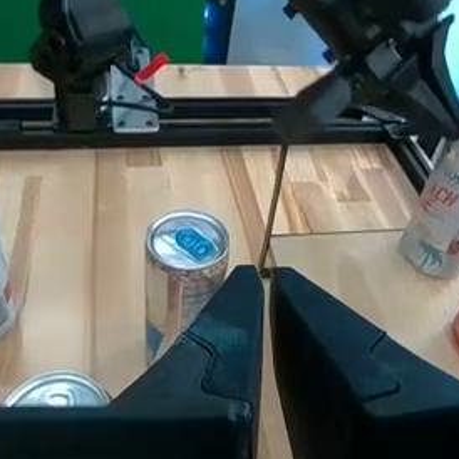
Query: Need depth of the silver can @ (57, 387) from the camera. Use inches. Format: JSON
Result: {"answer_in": 11}
